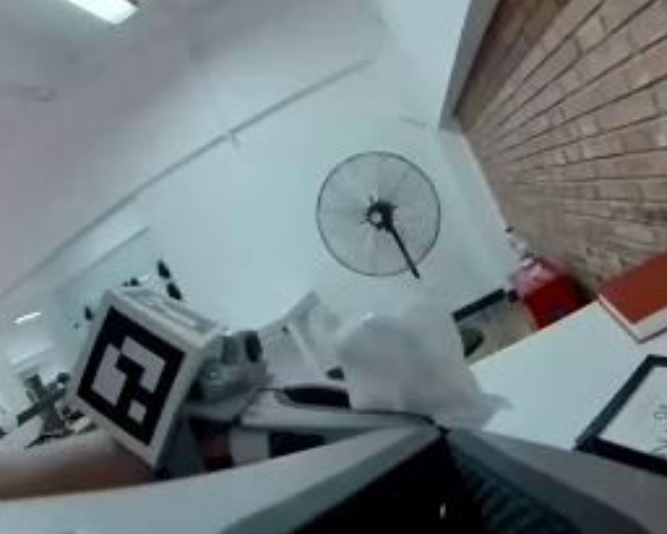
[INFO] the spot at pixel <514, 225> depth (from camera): 234 centimeters
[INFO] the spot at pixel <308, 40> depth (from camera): 286 centimeters
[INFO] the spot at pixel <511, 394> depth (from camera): 51 centimeters
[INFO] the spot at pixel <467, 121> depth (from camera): 226 centimeters
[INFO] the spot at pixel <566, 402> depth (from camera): 42 centimeters
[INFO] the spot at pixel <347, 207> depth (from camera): 257 centimeters
